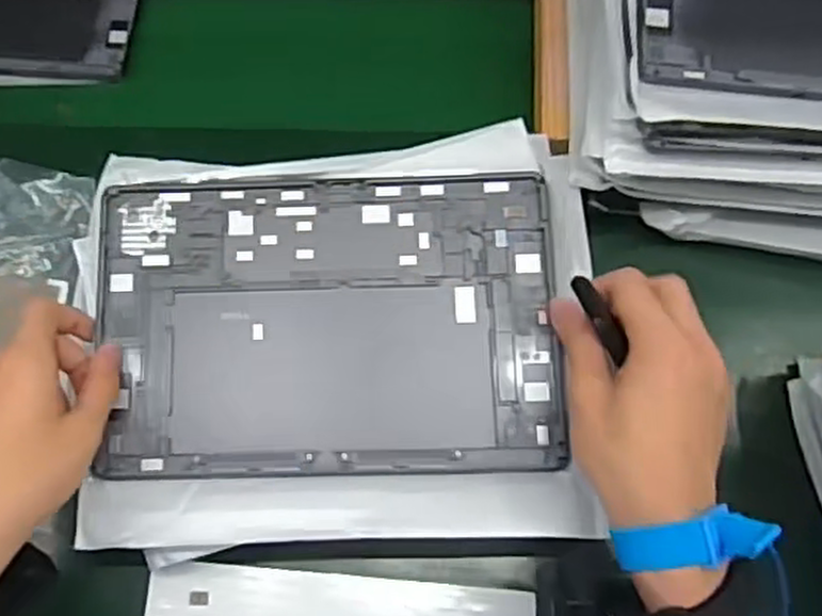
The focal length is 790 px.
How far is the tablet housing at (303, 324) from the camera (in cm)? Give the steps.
Opposite edges: (99, 333), (550, 327)
Real span ≈ 25.3 cm
Span in the image = √((550 - 99)² + (333 - 327)²) = 451 px
Depth = focal length · real span / span in the image = 790 · 25.3 / 451 = 44.3 cm
